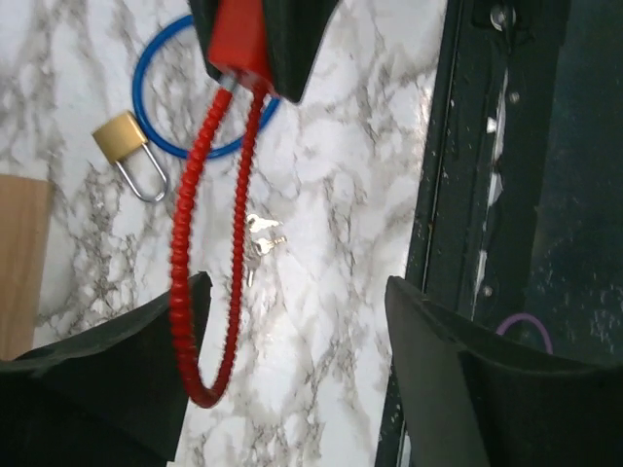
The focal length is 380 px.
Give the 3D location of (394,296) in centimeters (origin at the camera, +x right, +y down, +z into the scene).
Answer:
(2.9, 2.1, 13.5)

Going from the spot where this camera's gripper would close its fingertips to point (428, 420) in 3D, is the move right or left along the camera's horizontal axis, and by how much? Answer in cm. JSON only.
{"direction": "right", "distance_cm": 3.6}

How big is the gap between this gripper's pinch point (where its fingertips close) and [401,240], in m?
0.349

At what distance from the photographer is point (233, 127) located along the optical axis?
0.480 metres

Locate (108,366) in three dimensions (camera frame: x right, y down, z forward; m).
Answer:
(-0.042, 0.026, 0.078)

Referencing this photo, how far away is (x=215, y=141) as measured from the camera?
481mm

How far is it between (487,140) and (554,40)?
0.145 m

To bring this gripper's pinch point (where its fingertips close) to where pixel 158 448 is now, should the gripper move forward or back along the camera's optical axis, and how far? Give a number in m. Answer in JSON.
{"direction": "back", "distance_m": 0.049}

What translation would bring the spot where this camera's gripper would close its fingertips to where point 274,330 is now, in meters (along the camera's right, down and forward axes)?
(-0.044, 0.099, 0.337)

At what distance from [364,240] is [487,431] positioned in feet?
1.366

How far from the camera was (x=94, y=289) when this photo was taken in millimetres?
492

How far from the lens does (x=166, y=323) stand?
107 mm

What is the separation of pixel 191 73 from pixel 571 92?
47.4cm

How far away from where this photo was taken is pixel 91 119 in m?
0.485

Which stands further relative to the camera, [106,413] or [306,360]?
[306,360]

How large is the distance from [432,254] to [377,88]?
21.9 centimetres

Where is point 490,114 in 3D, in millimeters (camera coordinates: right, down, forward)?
(218, -154, 469)

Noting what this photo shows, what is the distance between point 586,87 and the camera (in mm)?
463

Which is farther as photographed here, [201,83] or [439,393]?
[201,83]

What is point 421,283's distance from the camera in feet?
1.580

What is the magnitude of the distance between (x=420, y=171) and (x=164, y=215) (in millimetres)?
328

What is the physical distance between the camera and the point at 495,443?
0.212 feet

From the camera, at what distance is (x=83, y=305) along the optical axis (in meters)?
0.493

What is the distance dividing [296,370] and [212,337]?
0.379ft
